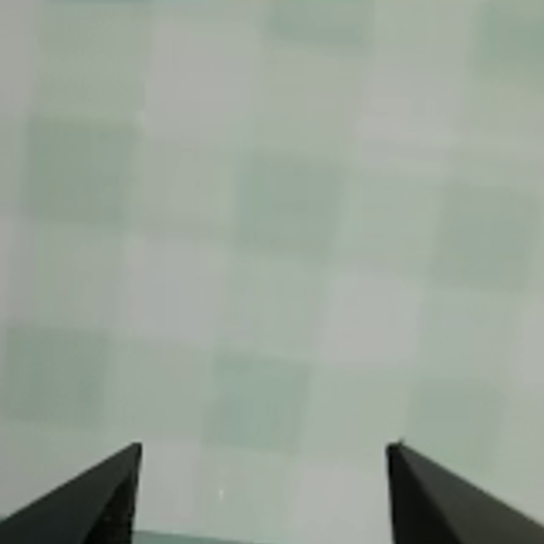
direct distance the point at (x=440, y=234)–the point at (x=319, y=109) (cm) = 6.9
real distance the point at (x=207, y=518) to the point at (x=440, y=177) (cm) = 16.7
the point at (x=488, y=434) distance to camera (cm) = 32.2
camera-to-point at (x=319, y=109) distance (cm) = 30.5
